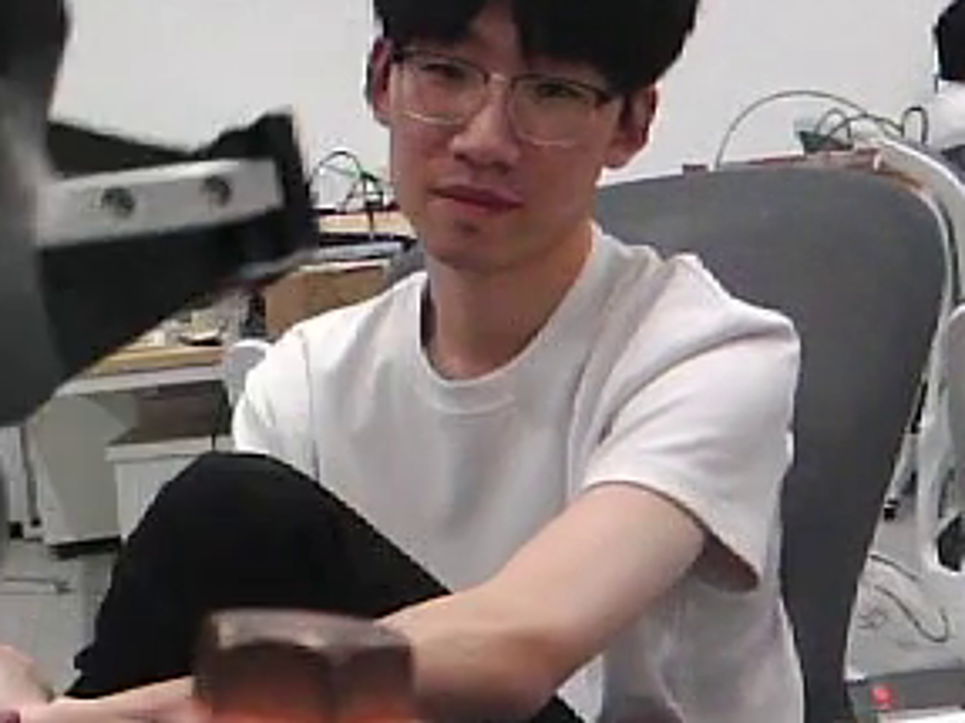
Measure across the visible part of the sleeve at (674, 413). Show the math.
Actual size: about 10.2 cm
Opposite edges: (613, 390), (789, 457)
Apparent size = sqrt((789 - 613)^2 + (457 - 390)^2) = 188 px
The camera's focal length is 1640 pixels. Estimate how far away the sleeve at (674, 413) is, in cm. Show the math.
Depth = focal length * actual size / apparent size = 1640 * 10.2 / 188 = 89.0 cm
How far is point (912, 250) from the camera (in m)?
1.150
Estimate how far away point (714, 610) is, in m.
0.922
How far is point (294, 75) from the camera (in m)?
3.542
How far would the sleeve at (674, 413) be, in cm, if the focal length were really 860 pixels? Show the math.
Depth = focal length * actual size / apparent size = 860 * 10.2 / 188 = 46.7 cm
